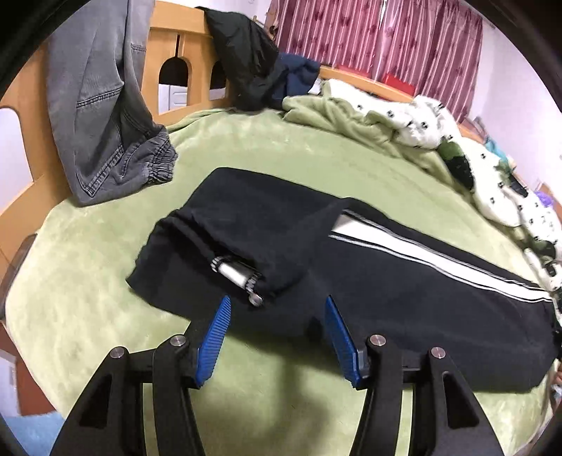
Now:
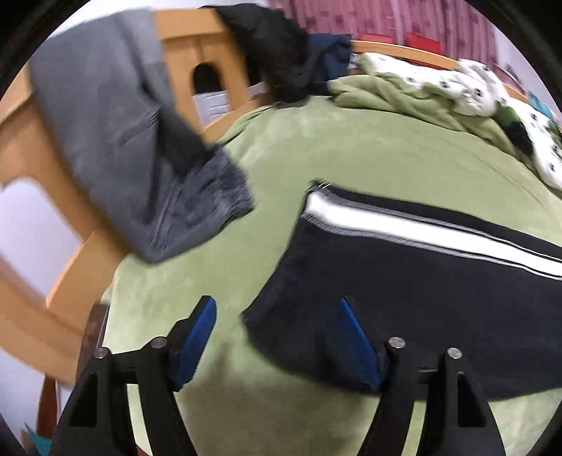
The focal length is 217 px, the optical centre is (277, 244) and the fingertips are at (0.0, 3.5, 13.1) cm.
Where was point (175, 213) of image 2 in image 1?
[111, 173]
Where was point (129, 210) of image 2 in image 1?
[75, 157]
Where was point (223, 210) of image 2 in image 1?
[146, 175]
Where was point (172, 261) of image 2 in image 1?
[96, 205]
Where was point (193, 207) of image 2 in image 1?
[126, 171]
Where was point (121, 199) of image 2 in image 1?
[74, 145]
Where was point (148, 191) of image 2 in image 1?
[95, 147]
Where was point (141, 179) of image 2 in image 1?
[93, 135]
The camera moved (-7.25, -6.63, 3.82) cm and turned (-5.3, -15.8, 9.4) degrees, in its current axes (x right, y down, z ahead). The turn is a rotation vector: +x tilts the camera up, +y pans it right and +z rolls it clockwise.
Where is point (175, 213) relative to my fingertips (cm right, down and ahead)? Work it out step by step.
In image 1: (111, 173)
Lens distortion: too large to triangulate
Depth by eye ≈ 30.5 cm
Right of the camera ≈ -15.7 cm
Down from the camera ≈ -4.8 cm
From the fingertips = (right, down, depth) - fingertips = (-15.7, -4.8, 30.5) - (0.0, 3.5, 13.1) = (-15.7, -8.3, 17.4) cm
Between the fingers? no
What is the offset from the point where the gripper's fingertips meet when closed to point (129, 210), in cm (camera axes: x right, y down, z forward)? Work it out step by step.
In image 1: (75, 157)
Lens distortion: too large to triangulate
Depth by eye ≈ 25.2 cm
Right of the camera ≈ -21.0 cm
Down from the camera ≈ -4.7 cm
From the fingertips = (right, down, depth) - fingertips = (-21.0, -4.7, 25.2) - (0.0, 3.5, 13.1) = (-21.0, -8.2, 12.1) cm
Between the fingers? no
